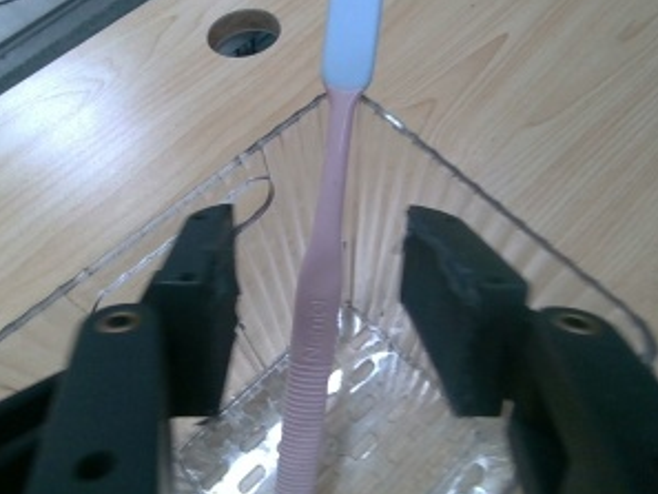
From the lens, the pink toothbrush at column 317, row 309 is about 0.12 m away.
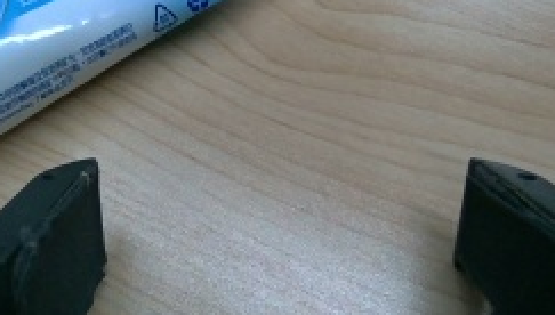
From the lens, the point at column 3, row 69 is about 0.10 m away.
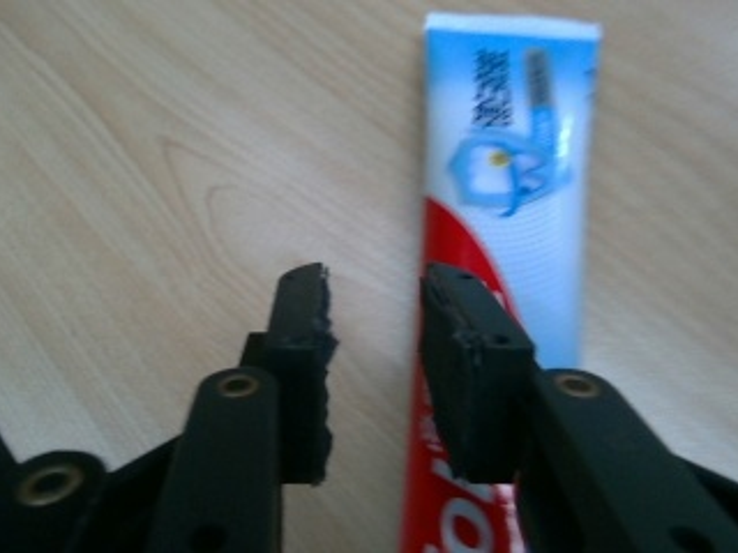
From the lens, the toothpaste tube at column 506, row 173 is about 0.15 m away.
